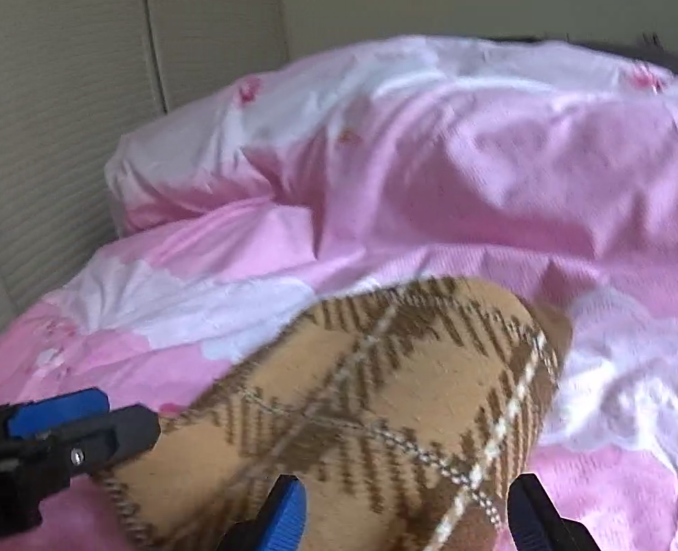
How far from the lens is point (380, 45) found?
56.1 cm

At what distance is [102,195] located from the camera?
54.43 inches

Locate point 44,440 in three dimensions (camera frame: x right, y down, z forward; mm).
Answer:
(-99, 46, 107)

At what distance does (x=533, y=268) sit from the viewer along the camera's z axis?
29.3 cm

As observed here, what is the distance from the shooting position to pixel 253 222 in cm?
54.0

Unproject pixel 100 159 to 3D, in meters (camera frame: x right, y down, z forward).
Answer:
(-0.882, -0.466, 1.354)

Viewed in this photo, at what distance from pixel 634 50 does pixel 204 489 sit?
2068 mm

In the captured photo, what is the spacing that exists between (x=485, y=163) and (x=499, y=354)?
0.224m

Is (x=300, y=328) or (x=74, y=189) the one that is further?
(x=74, y=189)

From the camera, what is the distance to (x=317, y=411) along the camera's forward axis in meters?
0.191

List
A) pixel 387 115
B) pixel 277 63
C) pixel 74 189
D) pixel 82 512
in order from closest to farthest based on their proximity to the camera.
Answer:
1. pixel 82 512
2. pixel 387 115
3. pixel 74 189
4. pixel 277 63

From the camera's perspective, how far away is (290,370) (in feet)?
0.745

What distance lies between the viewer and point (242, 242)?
20.13 inches

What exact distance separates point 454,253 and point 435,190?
0.265 ft

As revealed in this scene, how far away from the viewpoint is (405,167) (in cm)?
42.2

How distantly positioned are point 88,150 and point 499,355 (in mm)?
1576

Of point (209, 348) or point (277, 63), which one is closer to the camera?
point (209, 348)
